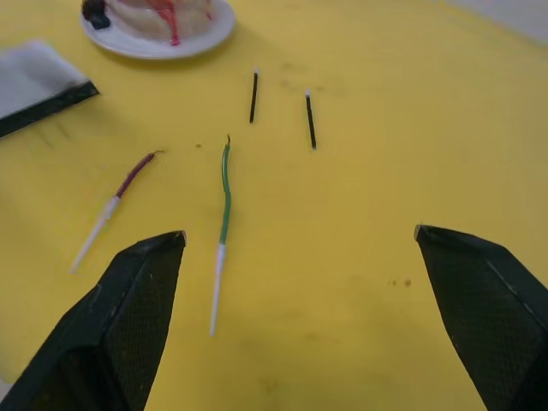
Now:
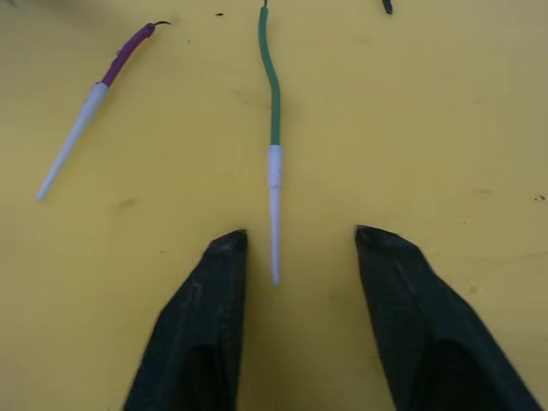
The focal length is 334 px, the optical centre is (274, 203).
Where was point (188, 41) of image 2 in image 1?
[175, 166]
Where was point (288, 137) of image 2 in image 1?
[233, 238]
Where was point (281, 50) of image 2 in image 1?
[237, 174]
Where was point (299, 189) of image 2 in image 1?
[235, 275]
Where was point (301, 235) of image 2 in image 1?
[232, 306]
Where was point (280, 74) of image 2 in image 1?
[234, 192]
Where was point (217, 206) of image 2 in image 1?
[180, 284]
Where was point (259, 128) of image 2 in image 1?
[214, 232]
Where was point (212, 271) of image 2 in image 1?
on the gripper
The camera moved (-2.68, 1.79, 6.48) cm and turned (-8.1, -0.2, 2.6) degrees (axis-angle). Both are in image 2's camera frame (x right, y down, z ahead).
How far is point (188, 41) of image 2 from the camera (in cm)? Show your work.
Same point in image 1: (175, 166)
Lens distortion: small
Corrected for the turn = (175, 166) rotated by (8.1, 0.2, -2.6) degrees = (171, 122)
Disparity in y = 122 - 41 = 81 px
Pixels from centre = 122 - 203 = -81 px
Depth = (focal length * move down - pixels from centre * move ahead) / disparity = (334 * 1.79 - (-81) * 6.48) / 81 = (597.86 - (-524.88)) / 81 = 1122.74 / 81 = 13.9 cm
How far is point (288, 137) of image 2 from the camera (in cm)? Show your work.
Same point in image 1: (233, 238)
Lens distortion: small
Corrected for the turn = (233, 238) rotated by (8.1, 0.2, -2.6) degrees = (235, 192)
Disparity in y = 192 - 137 = 55 px
Pixels from centre = 192 - 203 = -11 px
Depth = (focal length * move down - pixels from centre * move ahead) / disparity = (334 * 1.79 - (-11) * 6.48) / 55 = (597.86 - (-71.28)) / 55 = 669.14 / 55 = 12.2 cm
